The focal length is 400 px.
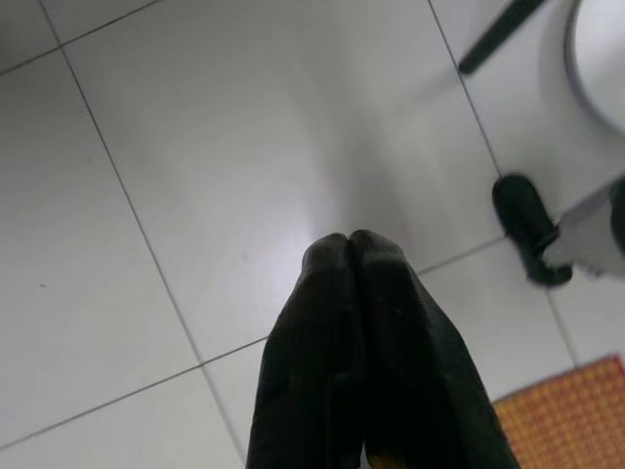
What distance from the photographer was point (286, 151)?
2.087ft

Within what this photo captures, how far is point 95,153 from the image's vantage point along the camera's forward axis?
0.665 meters

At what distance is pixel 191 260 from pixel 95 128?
279 mm

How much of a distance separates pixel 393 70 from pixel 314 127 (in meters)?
0.152

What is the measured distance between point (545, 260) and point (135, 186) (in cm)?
65.9

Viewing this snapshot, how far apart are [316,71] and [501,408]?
620mm

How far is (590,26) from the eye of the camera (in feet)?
1.881

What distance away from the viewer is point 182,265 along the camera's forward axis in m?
0.654

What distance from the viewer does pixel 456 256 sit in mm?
642

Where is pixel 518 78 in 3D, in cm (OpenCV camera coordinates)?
(31.5, -24.5, 61.8)

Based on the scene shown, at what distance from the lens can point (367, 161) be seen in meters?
0.632

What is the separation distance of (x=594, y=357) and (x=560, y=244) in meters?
0.246

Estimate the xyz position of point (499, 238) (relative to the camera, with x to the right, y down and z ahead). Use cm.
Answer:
(29.5, 0.6, 64.1)

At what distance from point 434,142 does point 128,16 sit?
558 millimetres

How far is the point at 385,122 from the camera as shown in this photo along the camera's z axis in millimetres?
628

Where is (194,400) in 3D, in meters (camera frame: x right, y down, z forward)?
(-0.205, 0.278, 0.666)

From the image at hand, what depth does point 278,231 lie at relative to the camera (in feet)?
2.110

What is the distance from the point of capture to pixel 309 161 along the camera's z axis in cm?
63.4
